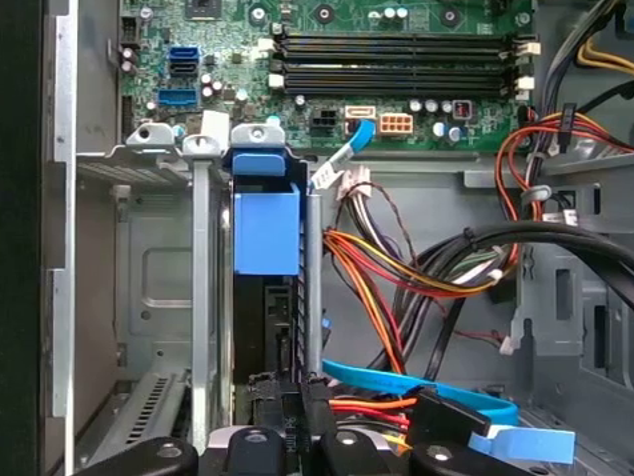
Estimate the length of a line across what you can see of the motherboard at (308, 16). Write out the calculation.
Actual size ≈ 24.5 cm
Edge pixels: (123, 16), (532, 16)
Size in pixels = 532 − 123 = 409 px
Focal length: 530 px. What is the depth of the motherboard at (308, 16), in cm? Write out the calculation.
Distance = focal length × actual size / size in pixels = 530 × 24.5 / 409 = 31.7 cm
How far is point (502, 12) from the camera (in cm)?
31.5
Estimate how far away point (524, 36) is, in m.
0.301
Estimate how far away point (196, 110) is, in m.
0.311
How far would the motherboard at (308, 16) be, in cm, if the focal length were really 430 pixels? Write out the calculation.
Distance = focal length × actual size / size in pixels = 430 × 24.5 / 409 = 25.8 cm
